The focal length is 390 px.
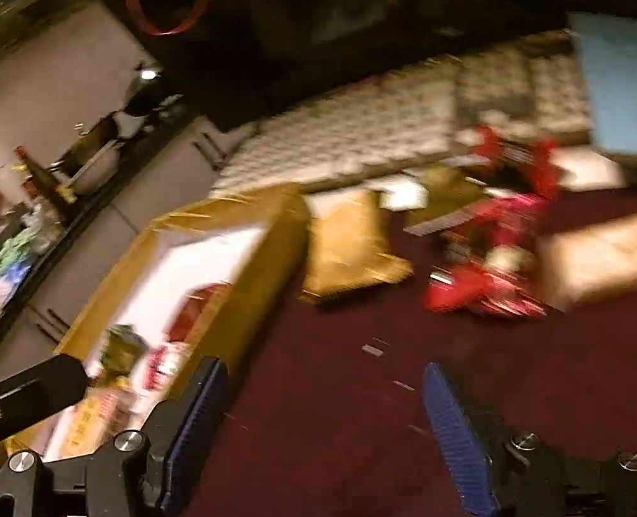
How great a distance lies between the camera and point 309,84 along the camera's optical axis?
1.367ft

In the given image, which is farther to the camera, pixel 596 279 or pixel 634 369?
pixel 596 279

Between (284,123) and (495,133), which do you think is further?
(284,123)

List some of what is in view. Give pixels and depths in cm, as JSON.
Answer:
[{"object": "yellow bag", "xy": [349, 248], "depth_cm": 23.4}, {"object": "box", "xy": [273, 244], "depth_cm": 27.4}]

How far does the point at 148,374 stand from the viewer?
26.7cm

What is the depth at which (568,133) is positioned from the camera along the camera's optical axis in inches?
8.10

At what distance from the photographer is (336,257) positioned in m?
0.237

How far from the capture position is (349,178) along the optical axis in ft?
1.039

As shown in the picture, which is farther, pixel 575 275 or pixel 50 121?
pixel 50 121

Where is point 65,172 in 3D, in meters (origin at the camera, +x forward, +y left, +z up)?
(1.107, 0.861, 0.294)

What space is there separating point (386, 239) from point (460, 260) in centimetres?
7.2

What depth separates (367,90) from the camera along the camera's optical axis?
36.4 cm

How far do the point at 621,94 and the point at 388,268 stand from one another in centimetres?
19.2

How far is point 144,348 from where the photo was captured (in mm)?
319

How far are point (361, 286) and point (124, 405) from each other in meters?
0.198

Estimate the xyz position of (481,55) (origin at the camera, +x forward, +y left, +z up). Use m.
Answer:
(0.293, -0.145, 0.182)

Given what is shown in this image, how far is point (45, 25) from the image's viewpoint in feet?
3.612

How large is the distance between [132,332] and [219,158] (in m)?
1.076
